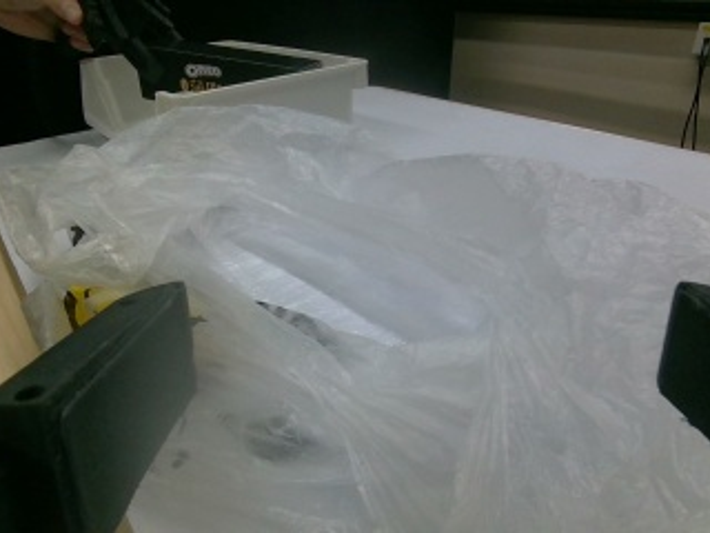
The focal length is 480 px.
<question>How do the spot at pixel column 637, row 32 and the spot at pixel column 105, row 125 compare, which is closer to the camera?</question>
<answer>the spot at pixel column 105, row 125</answer>
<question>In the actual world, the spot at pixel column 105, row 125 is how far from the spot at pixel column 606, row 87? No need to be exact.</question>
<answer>5 ft</answer>
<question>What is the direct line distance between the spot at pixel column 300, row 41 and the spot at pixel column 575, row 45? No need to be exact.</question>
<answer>3 ft</answer>
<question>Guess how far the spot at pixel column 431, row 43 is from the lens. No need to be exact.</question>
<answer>5 ft</answer>
